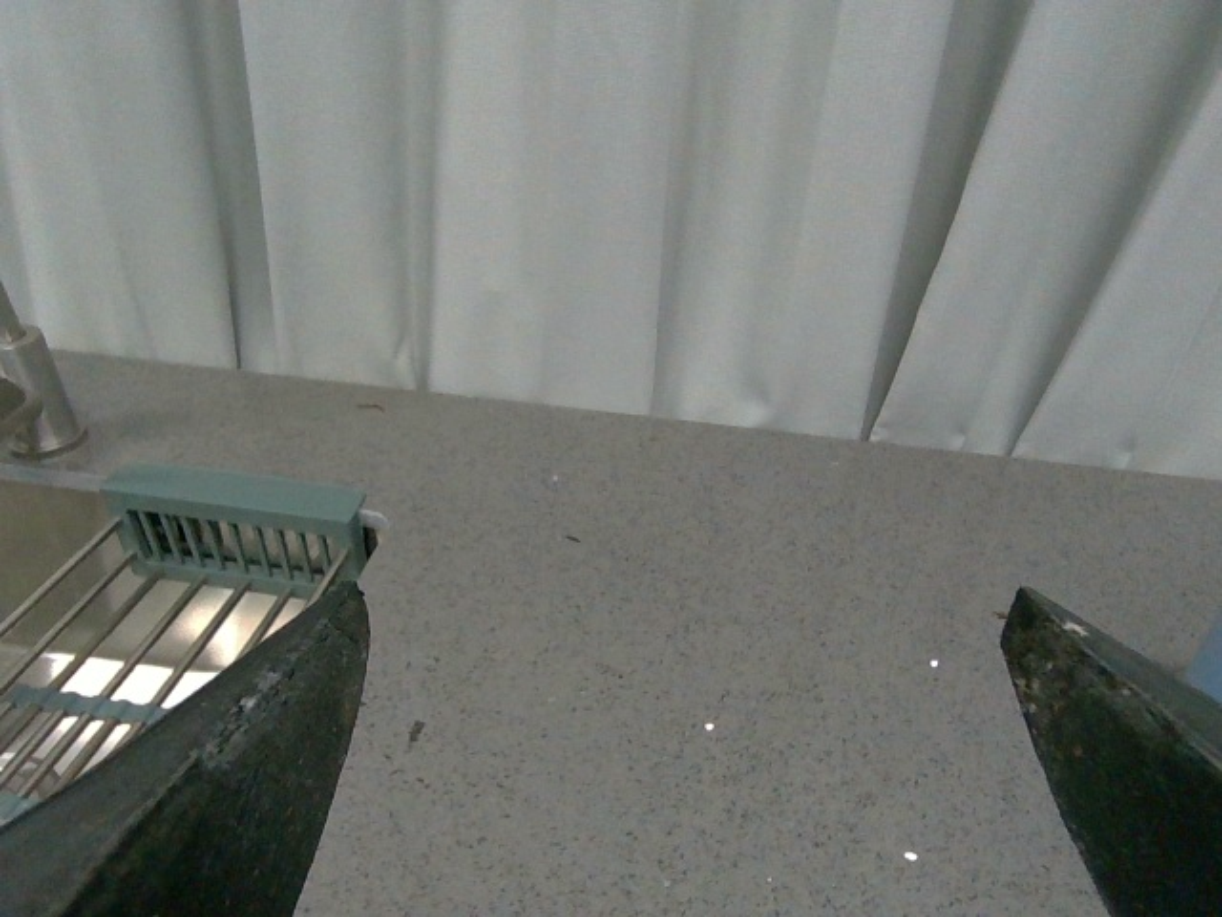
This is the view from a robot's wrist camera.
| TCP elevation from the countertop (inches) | 10.6 |
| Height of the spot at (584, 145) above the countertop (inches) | 8.9 |
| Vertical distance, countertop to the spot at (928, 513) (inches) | 0.0 |
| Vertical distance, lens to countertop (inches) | 13.5 |
